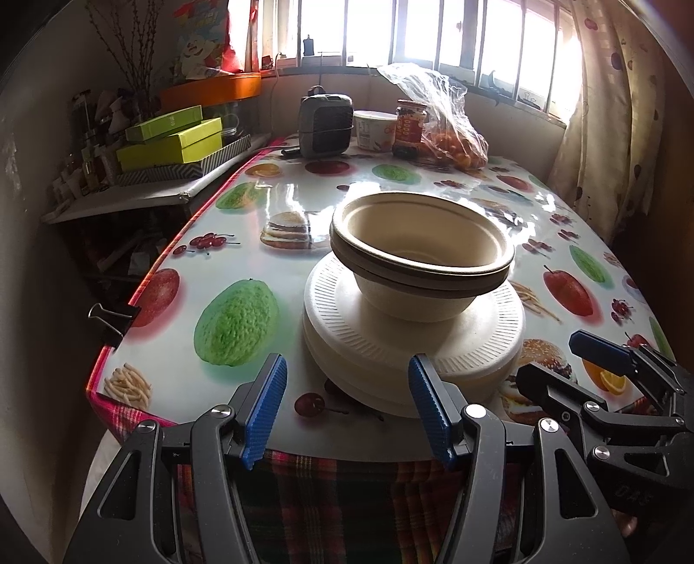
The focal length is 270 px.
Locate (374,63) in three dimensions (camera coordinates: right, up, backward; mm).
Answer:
(89, 687, -583)

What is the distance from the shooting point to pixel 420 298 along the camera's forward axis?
0.496ft

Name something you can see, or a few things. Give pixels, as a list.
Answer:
- paper plates [412, 347]

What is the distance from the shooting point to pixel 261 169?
0.44 meters

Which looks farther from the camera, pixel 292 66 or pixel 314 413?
pixel 292 66

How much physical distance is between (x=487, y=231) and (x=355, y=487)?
205 mm

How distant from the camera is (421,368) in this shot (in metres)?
0.10

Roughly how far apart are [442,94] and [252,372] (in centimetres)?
69.6

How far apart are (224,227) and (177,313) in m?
0.14

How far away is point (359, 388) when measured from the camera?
0.488 feet

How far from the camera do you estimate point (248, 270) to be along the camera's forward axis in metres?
0.25

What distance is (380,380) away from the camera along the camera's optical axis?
144 mm

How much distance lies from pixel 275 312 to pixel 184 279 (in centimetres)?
11.4

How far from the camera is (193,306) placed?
0.706 ft

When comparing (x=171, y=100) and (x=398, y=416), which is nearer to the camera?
(x=398, y=416)

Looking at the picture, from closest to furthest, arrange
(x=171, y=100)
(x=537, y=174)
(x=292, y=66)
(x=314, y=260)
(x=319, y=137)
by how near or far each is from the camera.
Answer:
(x=314, y=260) → (x=319, y=137) → (x=171, y=100) → (x=292, y=66) → (x=537, y=174)

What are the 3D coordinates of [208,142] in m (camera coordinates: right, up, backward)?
(-0.313, 0.343, -0.485)

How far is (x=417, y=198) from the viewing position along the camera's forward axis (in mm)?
224
